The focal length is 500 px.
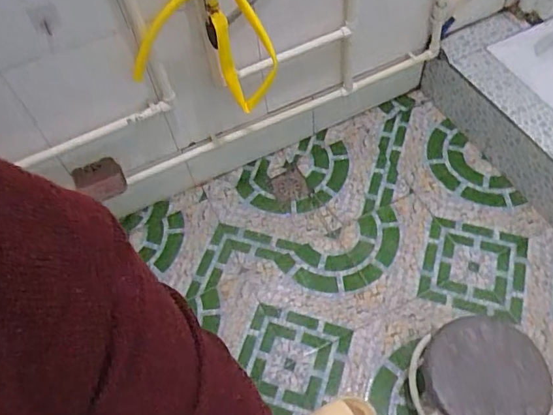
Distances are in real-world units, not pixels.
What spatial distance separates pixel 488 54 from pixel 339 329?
95.0 centimetres

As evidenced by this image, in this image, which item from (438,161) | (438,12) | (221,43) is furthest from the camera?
(438,161)

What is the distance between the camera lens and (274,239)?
60.58 inches

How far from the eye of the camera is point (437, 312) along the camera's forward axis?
1.378 metres

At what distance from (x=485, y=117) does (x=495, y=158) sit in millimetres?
132

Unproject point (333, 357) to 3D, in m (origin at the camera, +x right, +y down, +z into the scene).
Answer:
(0.152, 0.401, 1.354)

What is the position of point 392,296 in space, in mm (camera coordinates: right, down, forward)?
(326, 249, 1413)

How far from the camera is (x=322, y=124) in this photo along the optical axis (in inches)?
63.43

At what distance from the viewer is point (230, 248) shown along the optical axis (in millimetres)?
1497

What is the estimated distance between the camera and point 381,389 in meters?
1.295

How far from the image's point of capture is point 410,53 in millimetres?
1534

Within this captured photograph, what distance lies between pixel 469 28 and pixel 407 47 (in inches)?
9.71

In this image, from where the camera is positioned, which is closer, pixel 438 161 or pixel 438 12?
pixel 438 12

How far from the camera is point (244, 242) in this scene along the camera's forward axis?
1537 millimetres

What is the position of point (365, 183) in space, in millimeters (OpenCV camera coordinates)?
(281, -78, 1586)

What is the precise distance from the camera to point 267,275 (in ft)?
4.833

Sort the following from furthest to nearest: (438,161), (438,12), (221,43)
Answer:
1. (438,161)
2. (438,12)
3. (221,43)

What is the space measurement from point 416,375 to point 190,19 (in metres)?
1.003

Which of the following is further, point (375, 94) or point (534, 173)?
point (375, 94)

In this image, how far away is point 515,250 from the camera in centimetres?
145.7

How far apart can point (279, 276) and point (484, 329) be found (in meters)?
0.577

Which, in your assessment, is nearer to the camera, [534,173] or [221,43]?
[221,43]

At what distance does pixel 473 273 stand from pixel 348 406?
20.37 inches
